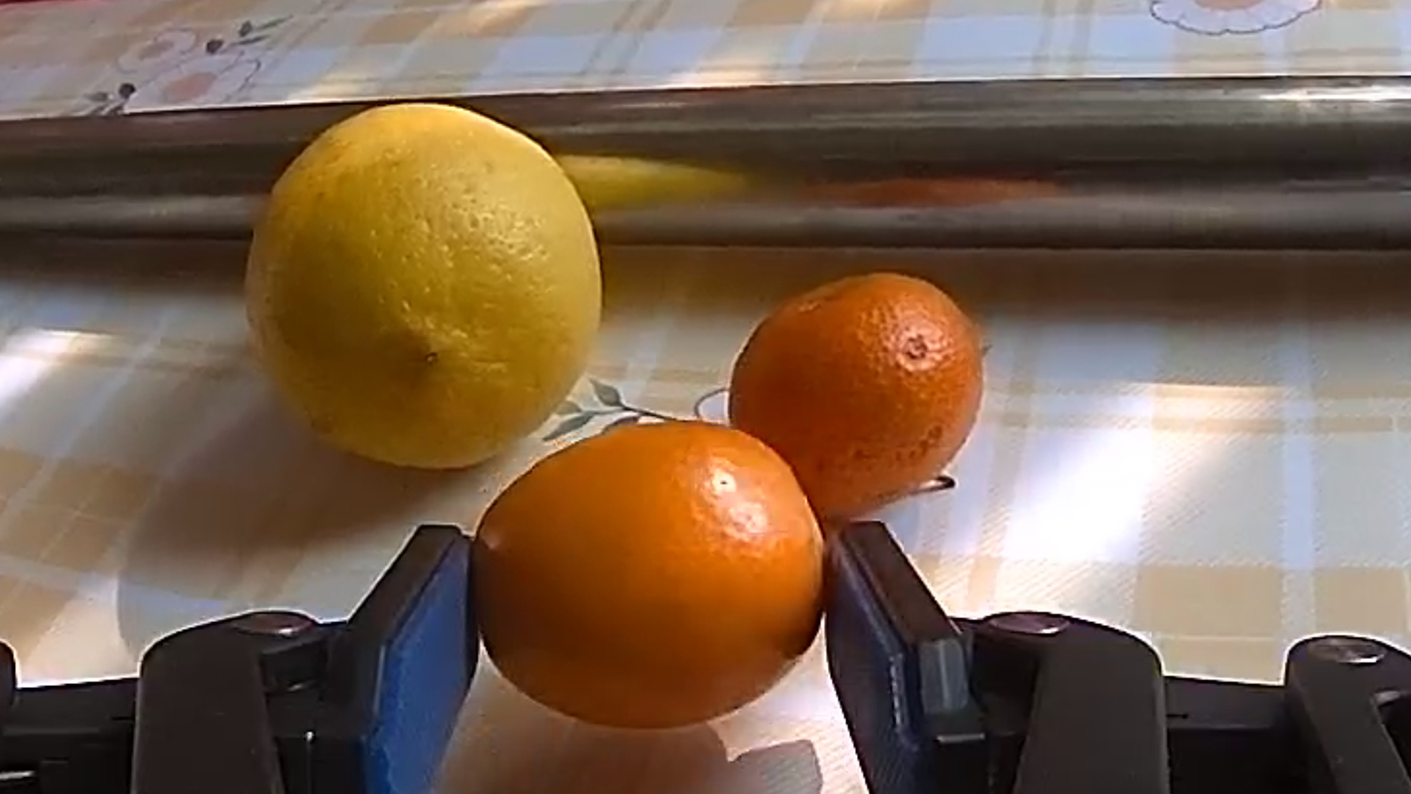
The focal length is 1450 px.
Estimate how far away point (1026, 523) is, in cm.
19.1
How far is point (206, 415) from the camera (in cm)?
25.5
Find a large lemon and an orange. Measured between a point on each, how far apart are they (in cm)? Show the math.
Large lemon: pixel (422, 268), depth ≈ 20.2 cm
Orange: pixel (647, 574), depth ≈ 13.1 cm
Difference in the image plane ≈ 4.1 cm
Depth difference = 20.2 − 13.1 = 7.1 cm
Distance = √(difference in the image plane² + depth difference²) = √(4.1² + 7.1²) = 8.2 cm
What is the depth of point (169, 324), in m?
0.282
